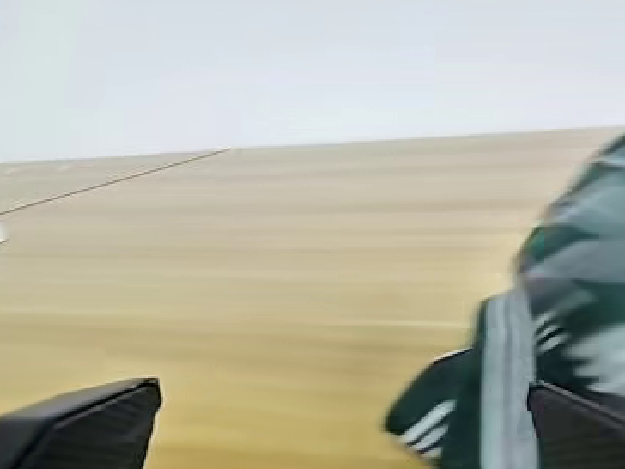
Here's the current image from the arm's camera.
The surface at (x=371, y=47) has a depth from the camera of 23 in.
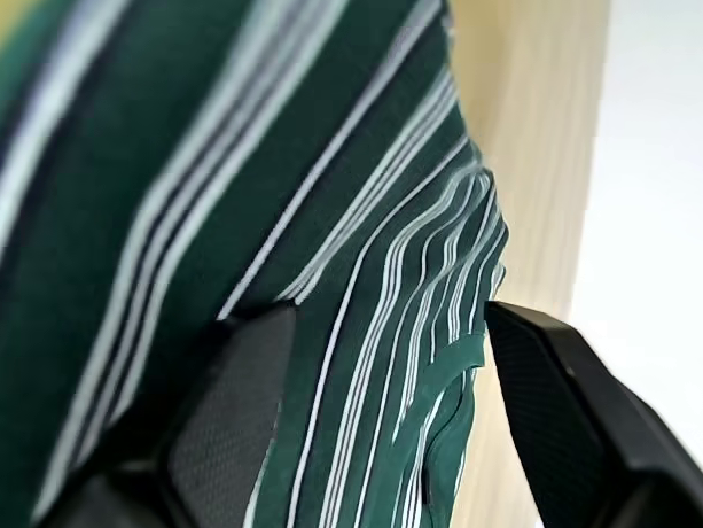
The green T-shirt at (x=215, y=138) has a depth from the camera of 3 in.
